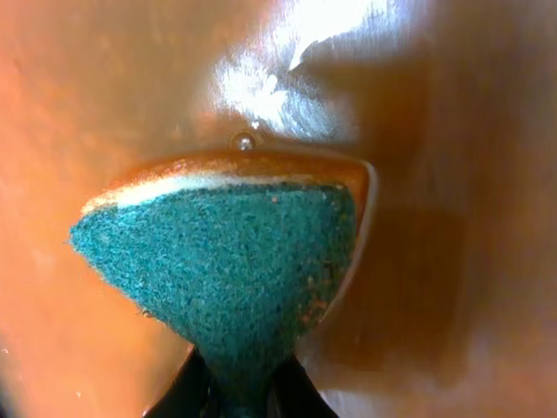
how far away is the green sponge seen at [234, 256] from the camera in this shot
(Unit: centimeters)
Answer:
6.9 centimeters
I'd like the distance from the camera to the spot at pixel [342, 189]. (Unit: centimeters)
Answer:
7.3 centimeters
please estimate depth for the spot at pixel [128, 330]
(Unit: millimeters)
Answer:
100 millimeters
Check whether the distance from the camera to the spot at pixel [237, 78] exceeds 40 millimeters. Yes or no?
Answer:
yes
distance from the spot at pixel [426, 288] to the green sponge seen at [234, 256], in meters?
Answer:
0.045 meters
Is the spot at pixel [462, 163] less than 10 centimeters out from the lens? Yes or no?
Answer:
yes
